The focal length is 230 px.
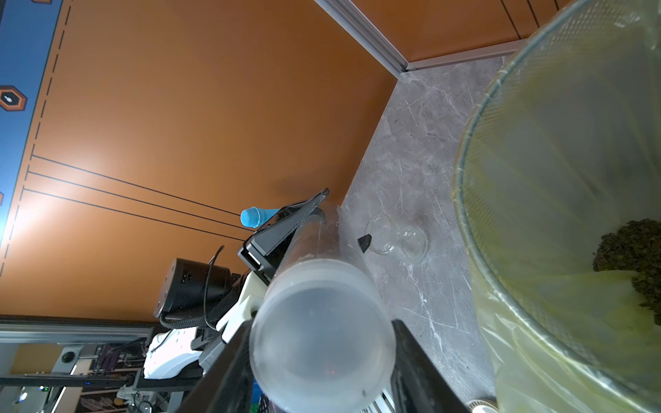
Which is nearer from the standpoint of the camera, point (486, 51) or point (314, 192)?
point (486, 51)

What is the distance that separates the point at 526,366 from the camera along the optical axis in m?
0.144

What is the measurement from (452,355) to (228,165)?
655 millimetres

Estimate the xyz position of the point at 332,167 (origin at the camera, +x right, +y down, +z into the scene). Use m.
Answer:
(0.030, -0.110, 0.795)

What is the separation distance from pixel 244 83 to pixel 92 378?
0.751 metres

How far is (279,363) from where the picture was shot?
0.259 ft

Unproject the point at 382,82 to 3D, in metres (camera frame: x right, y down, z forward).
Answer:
(0.200, -0.376, 0.784)

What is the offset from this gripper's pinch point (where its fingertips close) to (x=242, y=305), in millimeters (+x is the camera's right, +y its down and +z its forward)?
(-61, 21, 76)

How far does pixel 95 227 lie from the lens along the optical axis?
56.4 centimetres

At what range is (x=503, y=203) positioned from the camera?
0.216 m

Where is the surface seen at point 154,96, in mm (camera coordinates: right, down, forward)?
(-392, -227, 536)

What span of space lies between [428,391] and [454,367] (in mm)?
454

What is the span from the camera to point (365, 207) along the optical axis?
27.75 inches

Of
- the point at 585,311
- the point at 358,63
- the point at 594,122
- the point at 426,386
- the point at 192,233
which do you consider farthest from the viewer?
the point at 358,63

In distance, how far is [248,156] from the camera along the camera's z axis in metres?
0.667

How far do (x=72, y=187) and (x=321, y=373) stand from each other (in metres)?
0.724

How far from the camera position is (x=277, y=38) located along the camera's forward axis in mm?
610

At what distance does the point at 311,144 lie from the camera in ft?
2.423

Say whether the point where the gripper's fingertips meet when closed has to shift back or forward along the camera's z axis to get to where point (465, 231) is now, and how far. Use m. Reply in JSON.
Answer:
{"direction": "forward", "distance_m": 0.092}

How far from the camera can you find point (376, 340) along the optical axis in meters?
0.079

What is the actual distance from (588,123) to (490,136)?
3.91 inches

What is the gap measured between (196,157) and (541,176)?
679 millimetres

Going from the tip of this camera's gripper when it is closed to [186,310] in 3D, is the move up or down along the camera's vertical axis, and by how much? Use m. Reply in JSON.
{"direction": "down", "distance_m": 0.055}

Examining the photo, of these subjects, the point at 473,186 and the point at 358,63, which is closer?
the point at 473,186

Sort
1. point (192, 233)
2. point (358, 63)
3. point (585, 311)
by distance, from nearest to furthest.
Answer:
1. point (585, 311)
2. point (192, 233)
3. point (358, 63)

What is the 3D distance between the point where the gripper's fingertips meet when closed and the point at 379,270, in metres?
0.532

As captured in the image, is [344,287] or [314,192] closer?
[344,287]
